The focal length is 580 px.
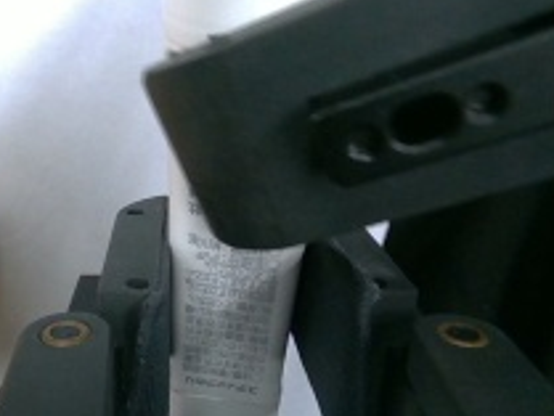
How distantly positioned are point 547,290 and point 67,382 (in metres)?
0.220

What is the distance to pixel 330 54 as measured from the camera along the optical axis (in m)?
0.047

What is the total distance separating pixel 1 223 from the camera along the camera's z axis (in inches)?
6.73

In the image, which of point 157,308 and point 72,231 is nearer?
point 157,308

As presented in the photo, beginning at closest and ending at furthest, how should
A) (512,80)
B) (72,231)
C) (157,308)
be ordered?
1. (512,80)
2. (157,308)
3. (72,231)

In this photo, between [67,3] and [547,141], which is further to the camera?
[67,3]

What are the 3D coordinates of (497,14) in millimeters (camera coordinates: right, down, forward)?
(19, -17, 55)

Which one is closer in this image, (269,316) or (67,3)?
(269,316)

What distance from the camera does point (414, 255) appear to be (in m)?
0.220

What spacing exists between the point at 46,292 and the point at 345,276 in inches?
4.80

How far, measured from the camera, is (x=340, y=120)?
0.161ft

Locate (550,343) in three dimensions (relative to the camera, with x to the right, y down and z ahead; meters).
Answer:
(0.103, 0.052, 0.234)

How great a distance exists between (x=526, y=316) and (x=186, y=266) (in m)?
0.184

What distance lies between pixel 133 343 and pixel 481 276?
181mm

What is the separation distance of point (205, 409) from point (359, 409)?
0.029 m

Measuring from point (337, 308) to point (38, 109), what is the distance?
0.458 feet

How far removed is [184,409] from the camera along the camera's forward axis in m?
0.097

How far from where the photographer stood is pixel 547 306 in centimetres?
23.7

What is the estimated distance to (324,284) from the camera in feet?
0.290

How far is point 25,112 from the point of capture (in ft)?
0.594

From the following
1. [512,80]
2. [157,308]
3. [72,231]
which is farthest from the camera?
[72,231]

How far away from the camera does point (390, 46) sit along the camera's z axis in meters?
0.047

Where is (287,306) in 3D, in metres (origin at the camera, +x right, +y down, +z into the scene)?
(0.001, 0.015, 0.091)
